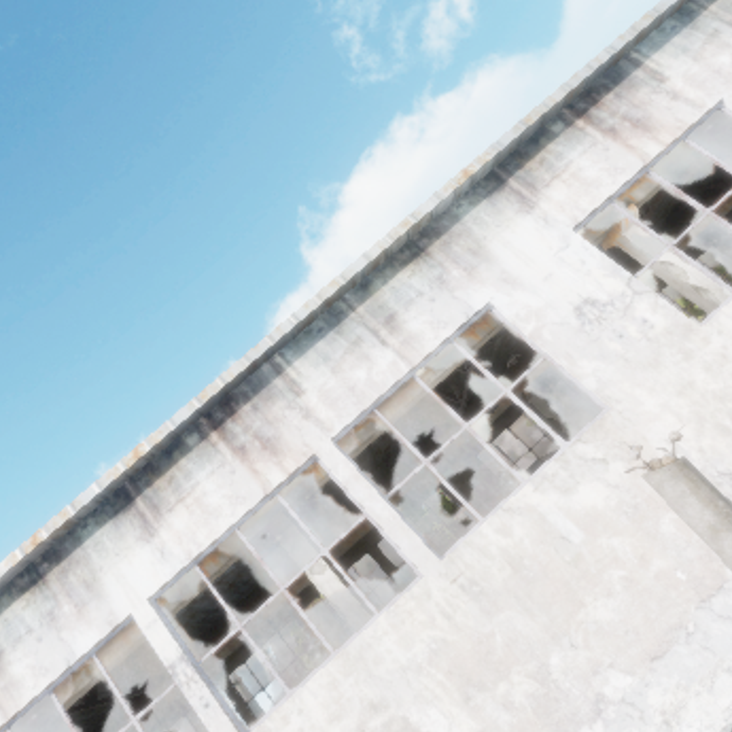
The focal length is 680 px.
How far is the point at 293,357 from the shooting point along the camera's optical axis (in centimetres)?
1228

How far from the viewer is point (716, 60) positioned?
45.7 feet

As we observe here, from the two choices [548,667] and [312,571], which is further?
[312,571]

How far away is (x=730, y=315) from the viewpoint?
1219 cm

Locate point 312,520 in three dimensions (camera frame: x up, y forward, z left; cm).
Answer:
(-615, 2676, 228)

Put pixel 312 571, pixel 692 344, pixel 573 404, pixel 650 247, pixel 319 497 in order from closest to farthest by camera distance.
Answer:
pixel 692 344, pixel 312 571, pixel 650 247, pixel 319 497, pixel 573 404

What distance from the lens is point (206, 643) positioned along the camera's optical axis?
90.9 feet

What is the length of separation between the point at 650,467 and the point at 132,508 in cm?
832

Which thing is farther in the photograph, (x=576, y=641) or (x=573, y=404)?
(x=573, y=404)

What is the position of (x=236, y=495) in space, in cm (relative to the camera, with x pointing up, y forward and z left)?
(-225, 1146, 230)

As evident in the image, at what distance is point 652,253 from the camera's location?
15.8 meters

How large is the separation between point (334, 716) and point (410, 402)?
21.8 ft

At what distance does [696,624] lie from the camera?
10604 millimetres

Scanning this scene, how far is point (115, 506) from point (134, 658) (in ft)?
44.2

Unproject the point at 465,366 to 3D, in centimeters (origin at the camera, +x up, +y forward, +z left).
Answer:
(-3, 2004, -263)

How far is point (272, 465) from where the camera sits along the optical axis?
38.1 ft

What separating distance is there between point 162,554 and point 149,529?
0.50 m

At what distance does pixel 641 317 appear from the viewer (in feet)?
40.2

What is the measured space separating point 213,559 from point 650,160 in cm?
1133

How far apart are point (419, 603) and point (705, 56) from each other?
37.3ft

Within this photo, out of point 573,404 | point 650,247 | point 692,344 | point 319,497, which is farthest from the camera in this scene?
point 573,404

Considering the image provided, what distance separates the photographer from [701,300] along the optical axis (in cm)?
1567

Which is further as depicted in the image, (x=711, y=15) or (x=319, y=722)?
(x=711, y=15)
